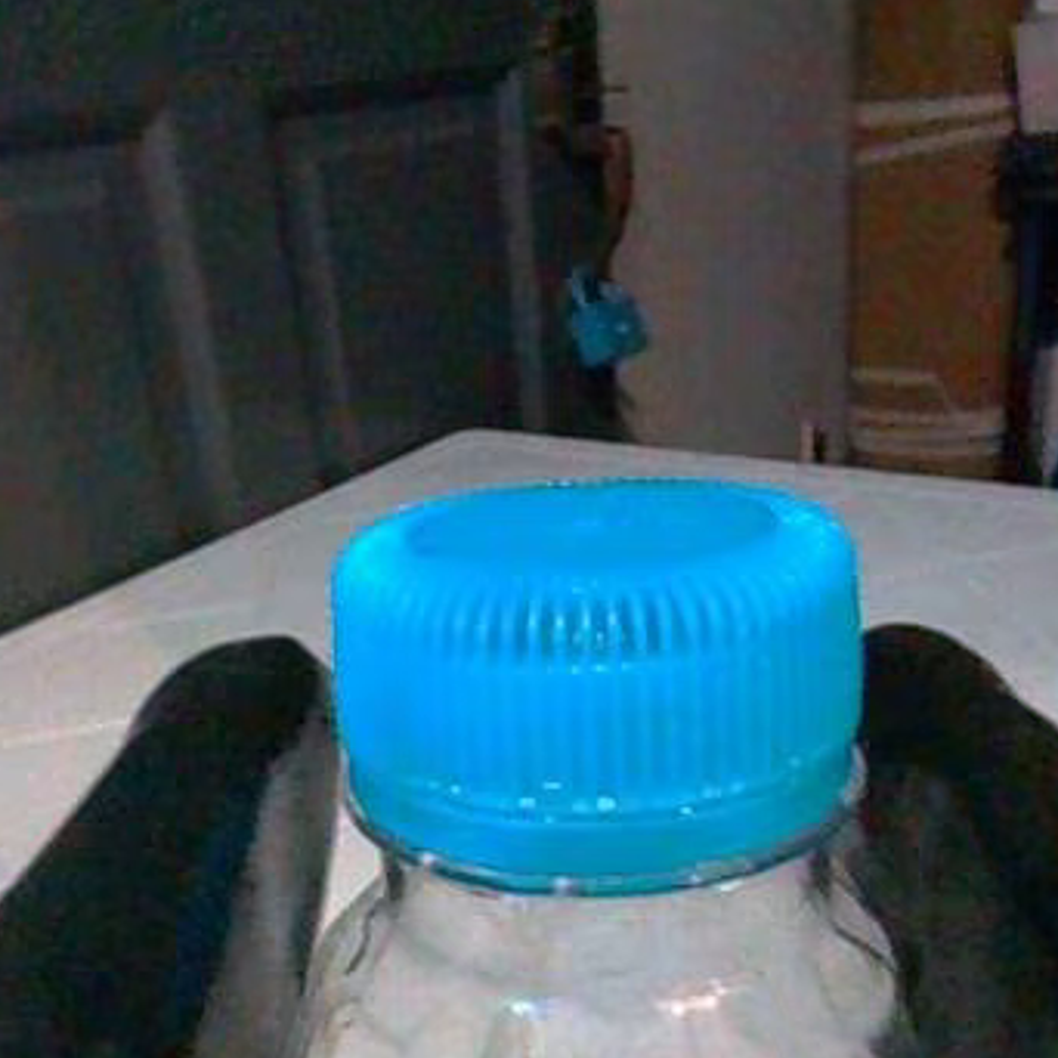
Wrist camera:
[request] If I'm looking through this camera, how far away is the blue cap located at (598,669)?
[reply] approximately 2.7in
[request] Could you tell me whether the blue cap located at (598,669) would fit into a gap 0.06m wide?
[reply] yes
